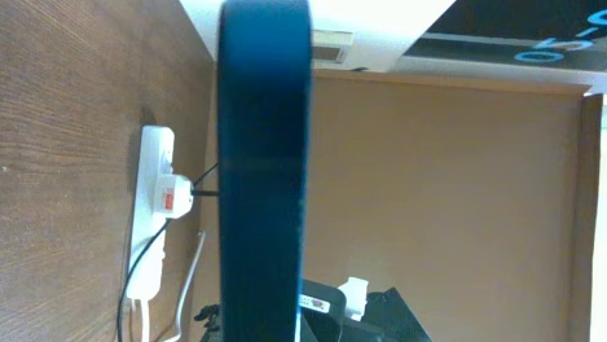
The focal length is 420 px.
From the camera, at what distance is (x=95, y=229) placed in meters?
0.372

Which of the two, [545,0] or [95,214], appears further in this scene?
[545,0]

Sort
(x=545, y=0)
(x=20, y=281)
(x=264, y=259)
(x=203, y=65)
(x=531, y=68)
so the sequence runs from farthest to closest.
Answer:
(x=531, y=68)
(x=203, y=65)
(x=545, y=0)
(x=20, y=281)
(x=264, y=259)

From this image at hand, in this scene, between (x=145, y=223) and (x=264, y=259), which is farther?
(x=145, y=223)

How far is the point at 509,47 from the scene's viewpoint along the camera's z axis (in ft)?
2.769

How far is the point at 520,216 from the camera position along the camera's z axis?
926 millimetres

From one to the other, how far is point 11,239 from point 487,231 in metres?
0.883

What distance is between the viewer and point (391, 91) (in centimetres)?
91.8

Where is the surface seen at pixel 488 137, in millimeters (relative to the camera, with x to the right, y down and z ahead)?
(392, -70, 932)

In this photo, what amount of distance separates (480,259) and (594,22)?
1.567ft

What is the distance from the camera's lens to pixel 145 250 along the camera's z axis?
18.48 inches

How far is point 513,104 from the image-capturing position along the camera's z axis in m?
0.943

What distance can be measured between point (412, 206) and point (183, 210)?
1.858 feet

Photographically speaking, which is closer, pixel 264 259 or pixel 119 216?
pixel 264 259

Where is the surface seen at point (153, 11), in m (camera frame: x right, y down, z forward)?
(-0.176, -0.187, 0.480)

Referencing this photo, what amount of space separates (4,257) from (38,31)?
0.149m

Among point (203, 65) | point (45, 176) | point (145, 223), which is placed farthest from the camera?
point (203, 65)

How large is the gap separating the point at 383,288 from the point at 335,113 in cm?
38.0

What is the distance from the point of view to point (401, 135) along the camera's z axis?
2.998 feet

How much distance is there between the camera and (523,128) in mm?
941

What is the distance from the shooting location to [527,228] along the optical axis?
0.926 meters

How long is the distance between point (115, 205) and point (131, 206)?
0.152 ft

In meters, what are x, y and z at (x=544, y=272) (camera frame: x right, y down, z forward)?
(0.506, 0.215, 0.922)
